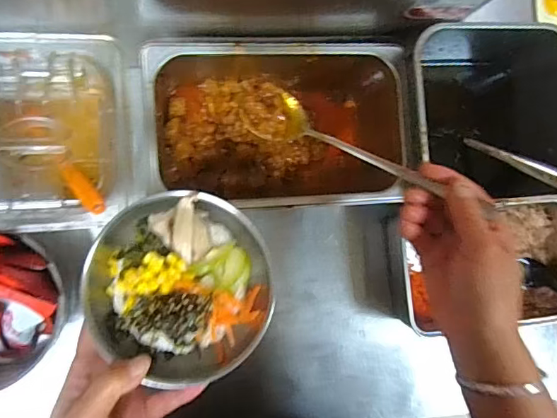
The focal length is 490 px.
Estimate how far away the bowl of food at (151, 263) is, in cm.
37.5
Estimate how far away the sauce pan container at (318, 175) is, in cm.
52.1
